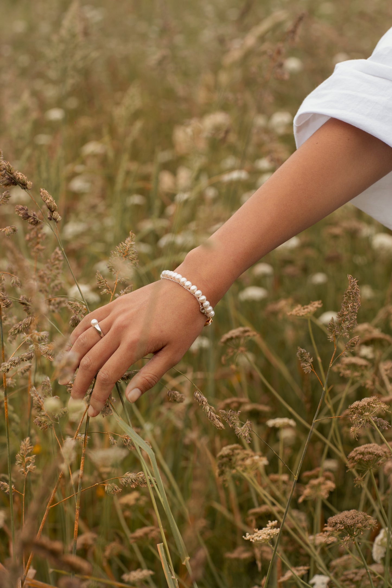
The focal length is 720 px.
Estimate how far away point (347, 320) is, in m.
0.667
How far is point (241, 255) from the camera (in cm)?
70.6
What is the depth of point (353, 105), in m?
0.722
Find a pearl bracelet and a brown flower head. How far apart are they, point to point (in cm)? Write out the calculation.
Pearl bracelet: pixel (193, 291), depth ≈ 68.9 cm
Brown flower head: pixel (346, 312), depth ≈ 65.8 cm
Difference in the image plane ≈ 14.2 cm
Depth difference = 68.9 − 65.8 = 3.1 cm
Straight-line distance = √(difference in the image plane² + depth difference²) = √(14.2² + 3.1²) = 14.5 cm
